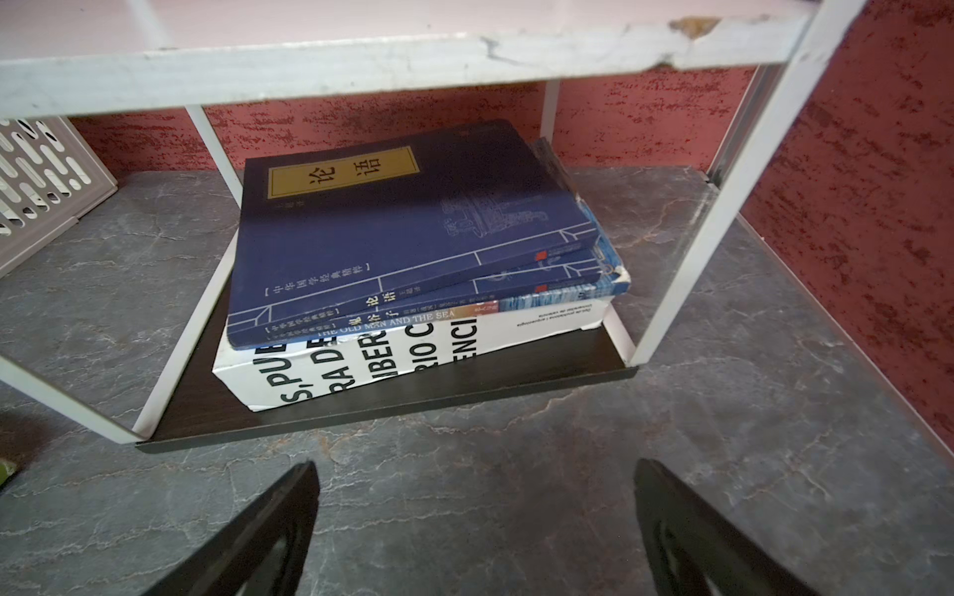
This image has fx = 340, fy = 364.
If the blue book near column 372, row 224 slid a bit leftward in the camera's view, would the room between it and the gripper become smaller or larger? larger
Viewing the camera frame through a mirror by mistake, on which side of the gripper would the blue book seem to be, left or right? right
